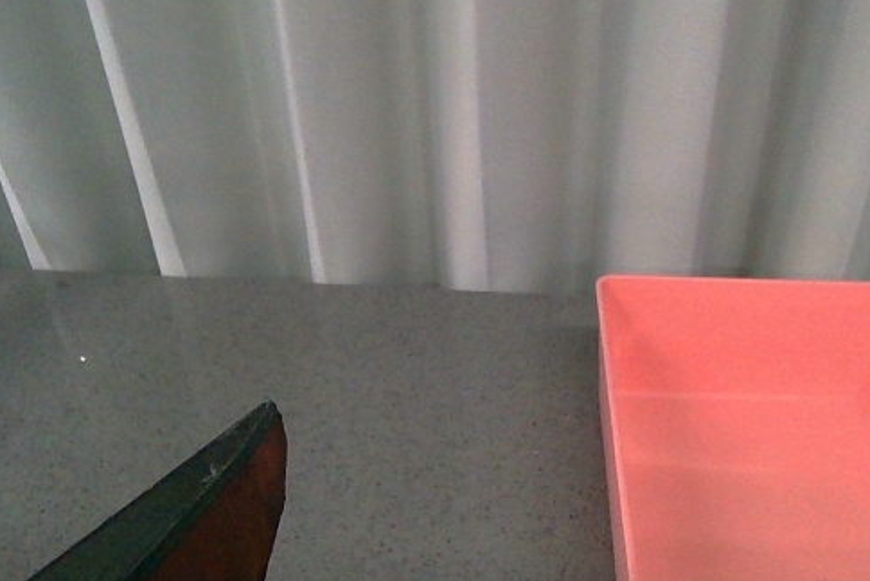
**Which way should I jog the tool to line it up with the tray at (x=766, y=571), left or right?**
Hmm, right.

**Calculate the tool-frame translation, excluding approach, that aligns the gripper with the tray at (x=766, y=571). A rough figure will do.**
You'd move 14 centimeters to the right and 29 centimeters down.

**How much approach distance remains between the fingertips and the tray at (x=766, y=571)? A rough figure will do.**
The tray at (x=766, y=571): 20 centimeters.

